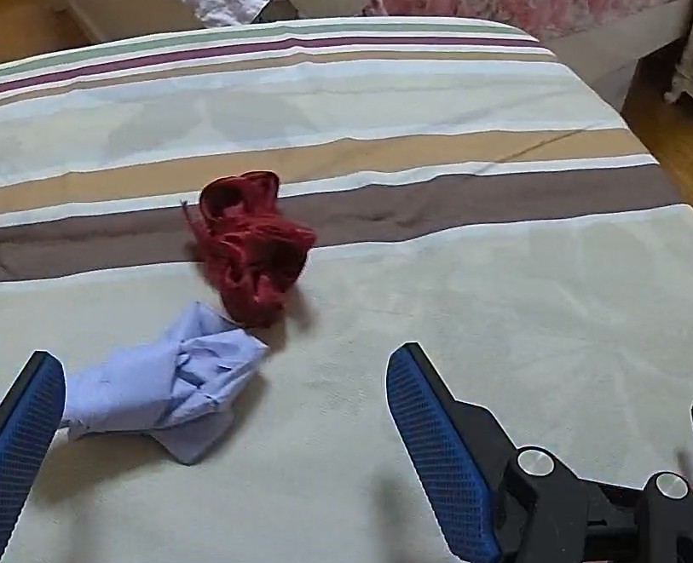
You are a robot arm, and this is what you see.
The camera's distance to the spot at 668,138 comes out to 143.2 cm.
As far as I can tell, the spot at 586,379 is 16.6 cm from the camera.
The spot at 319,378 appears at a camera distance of 15.8 cm.
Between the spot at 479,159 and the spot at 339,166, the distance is 6.6 cm.
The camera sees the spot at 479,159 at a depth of 23.2 cm.
